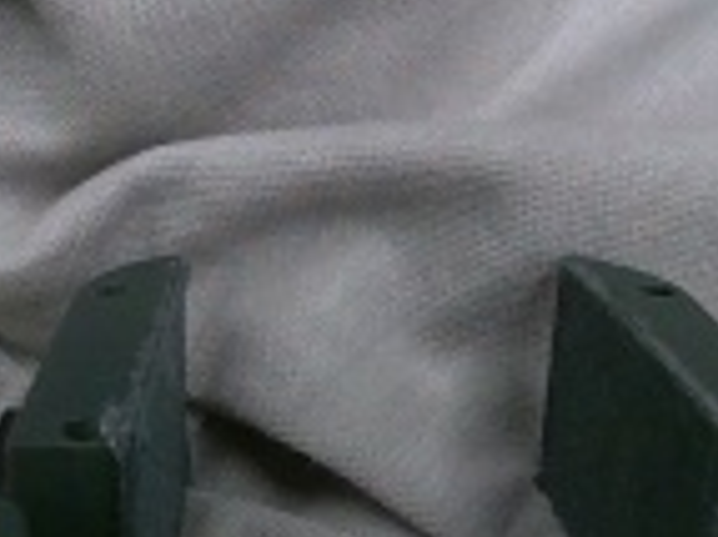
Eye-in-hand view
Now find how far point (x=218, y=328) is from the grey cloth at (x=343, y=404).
0.013 m
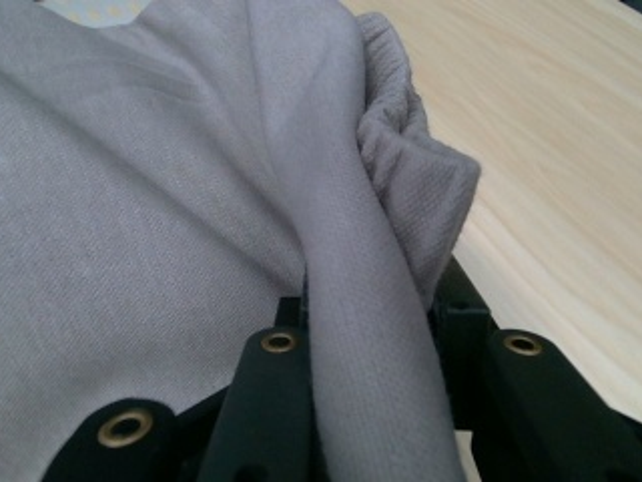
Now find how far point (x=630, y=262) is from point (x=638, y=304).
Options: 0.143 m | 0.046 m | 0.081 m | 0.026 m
0.026 m
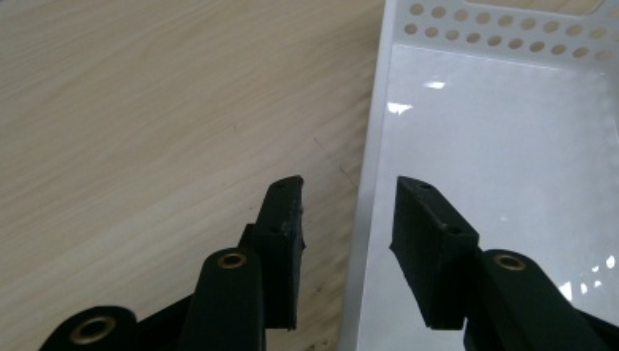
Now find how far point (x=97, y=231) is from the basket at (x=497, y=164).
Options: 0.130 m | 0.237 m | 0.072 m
0.237 m
